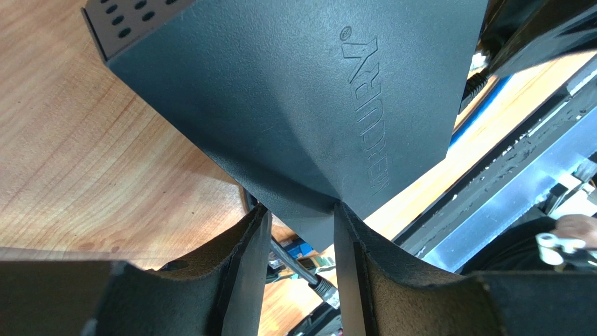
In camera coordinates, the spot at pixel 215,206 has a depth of 0.146 m.
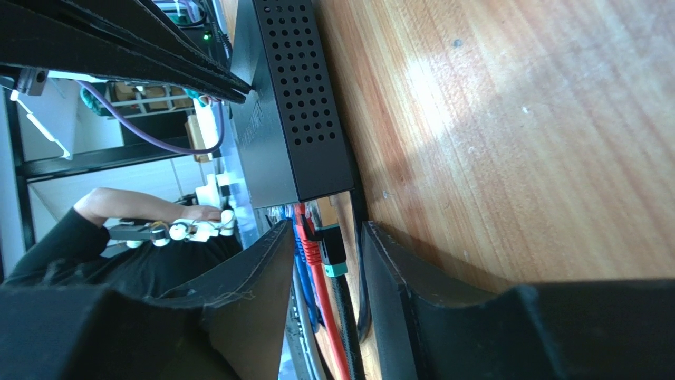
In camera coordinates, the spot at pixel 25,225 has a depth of 3.476 m.
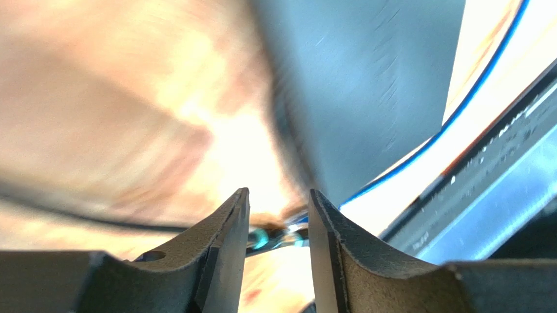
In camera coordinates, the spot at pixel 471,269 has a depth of 0.032 m.
